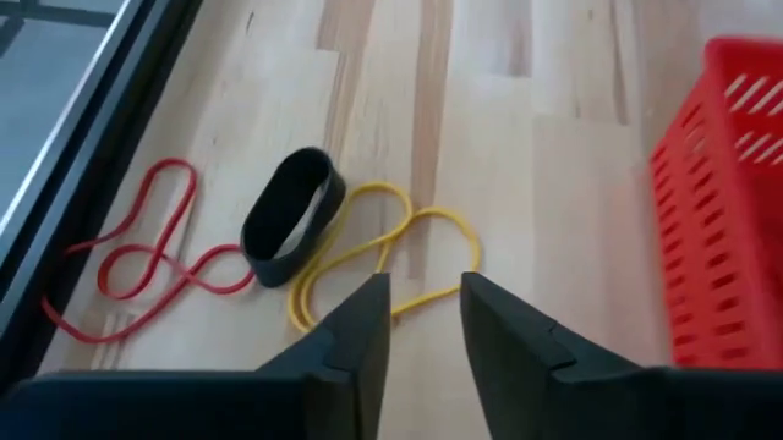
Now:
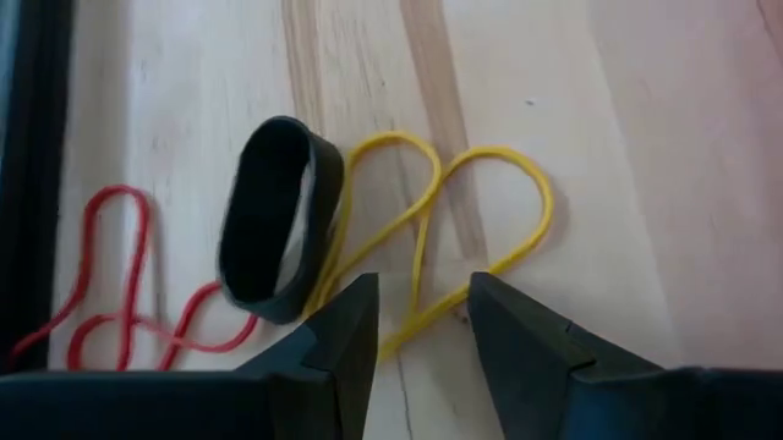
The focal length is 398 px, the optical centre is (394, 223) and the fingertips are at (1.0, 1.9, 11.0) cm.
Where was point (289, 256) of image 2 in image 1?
[289, 242]
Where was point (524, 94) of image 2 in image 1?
[477, 184]
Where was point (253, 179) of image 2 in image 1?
[282, 184]
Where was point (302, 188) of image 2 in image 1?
[312, 201]
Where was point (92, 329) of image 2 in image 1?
[124, 253]
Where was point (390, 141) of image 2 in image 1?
[381, 189]
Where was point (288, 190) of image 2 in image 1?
[303, 197]
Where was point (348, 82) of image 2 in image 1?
[364, 141]
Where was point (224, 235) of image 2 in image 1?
[250, 215]
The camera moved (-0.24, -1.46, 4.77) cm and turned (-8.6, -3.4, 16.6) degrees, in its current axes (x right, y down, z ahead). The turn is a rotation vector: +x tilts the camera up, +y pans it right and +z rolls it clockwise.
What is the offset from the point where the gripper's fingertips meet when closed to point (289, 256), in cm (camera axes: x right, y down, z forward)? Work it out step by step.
Match in image 1: (289, 242)
Lens distortion: small
Corrected for the turn = (289, 242) rotated by (8.6, 3.4, -16.6) degrees = (315, 209)
Shift in y = 209 - 256 = -47 px
Pixels from centre = 209 - 223 = -14 px
Depth = (focal length · move down - pixels from centre · move ahead) / shift = (398 · (-1.46) - (-14) · 4.77) / (-47) = (-581.08 - (-66.78)) / (-47) = -514.3 / (-47) = 10.9 cm
Right of the camera = (x - centre x) · depth / focal length = (289 - 394) · 10.9 / 398 = -2.9 cm
Down from the camera = (y - centre y) · depth / focal length = (256 - 223) · 10.9 / 398 = 0.9 cm
From the fingertips = (right, down, depth) - fingertips = (-2.9, 0.9, 10.9) - (1.0, 1.9, 11.0) = (-3.9, -1.0, -0.1) cm
Between the fingers? maybe
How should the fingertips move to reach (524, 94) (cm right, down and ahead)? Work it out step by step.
Match in image 1: (477, 184)
Lens distortion: small
Corrected for the turn = (477, 184) rotated by (8.6, 3.4, -16.6) degrees = (480, 95)
Shift in x = 480 - 524 = -44 px
Pixels from centre = 480 - 394 = 86 px
Depth = (focal length · move right - pixels from centre · move ahead) / shift = (398 · (-0.24) - 86 · 4.77) / (-44) = (-95.52 - 410.22) / (-44) = -505.74 / (-44) = 11.5 cm
Right of the camera = (x - centre x) · depth / focal length = (524 - 394) · 11.5 / 398 = 3.8 cm
Down from the camera = (y - centre y) · depth / focal length = (94 - 223) · 11.5 / 398 = -3.7 cm
From the fingertips = (right, down, depth) - fingertips = (3.8, -3.7, 11.5) - (1.0, 1.9, 11.0) = (2.8, -5.6, 0.5) cm
Between the fingers? no
